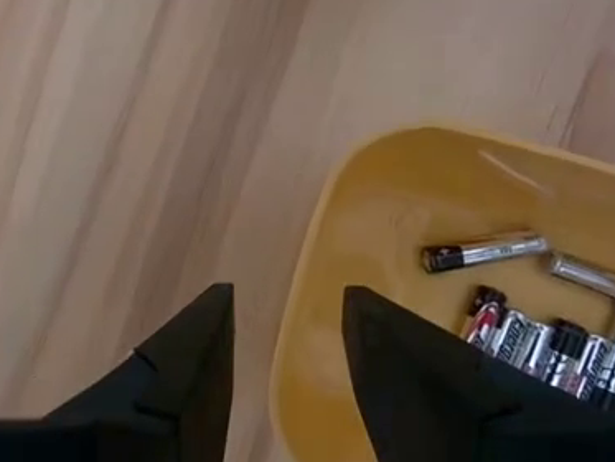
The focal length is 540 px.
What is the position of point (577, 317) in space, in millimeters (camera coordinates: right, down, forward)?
(101, 33, 217)

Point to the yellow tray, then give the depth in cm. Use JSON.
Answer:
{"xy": [366, 243], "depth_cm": 20.5}

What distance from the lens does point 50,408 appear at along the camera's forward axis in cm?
18.9

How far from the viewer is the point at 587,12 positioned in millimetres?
218

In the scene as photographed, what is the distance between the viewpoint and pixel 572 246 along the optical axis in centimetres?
21.5

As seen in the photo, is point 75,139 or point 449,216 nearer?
point 75,139

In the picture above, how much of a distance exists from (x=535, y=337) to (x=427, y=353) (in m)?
0.15

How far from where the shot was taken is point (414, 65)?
0.683 feet

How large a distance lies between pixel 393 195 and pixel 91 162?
4.48 inches

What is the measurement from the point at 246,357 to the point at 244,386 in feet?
0.04

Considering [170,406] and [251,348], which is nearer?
[170,406]

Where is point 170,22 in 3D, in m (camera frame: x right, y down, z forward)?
(-0.052, -0.079, 0.194)

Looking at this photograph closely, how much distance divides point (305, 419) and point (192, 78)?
134mm

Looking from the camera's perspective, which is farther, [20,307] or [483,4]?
[483,4]

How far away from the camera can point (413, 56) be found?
0.21 m

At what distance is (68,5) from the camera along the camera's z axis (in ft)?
0.62

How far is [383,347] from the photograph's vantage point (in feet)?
0.28

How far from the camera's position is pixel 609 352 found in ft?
0.69
